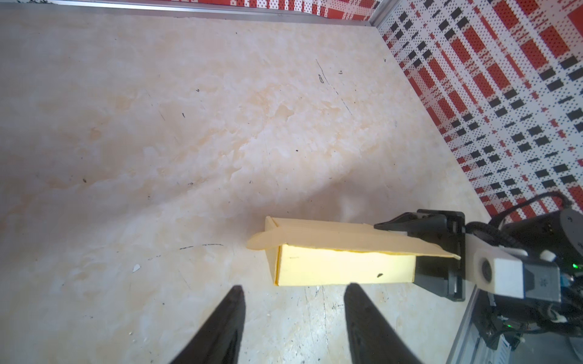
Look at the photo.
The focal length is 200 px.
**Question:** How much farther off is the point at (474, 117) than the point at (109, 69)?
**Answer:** 36.0 cm

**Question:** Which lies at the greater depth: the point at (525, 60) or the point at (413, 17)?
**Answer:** the point at (413, 17)

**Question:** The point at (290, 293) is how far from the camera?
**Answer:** 27.6 cm

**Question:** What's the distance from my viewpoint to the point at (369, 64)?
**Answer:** 57.6 cm

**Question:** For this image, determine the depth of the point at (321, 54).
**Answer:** 48.5 cm

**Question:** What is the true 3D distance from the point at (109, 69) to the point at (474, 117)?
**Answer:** 86.2 cm

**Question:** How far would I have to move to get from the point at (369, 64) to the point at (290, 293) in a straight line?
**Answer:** 57.8 cm

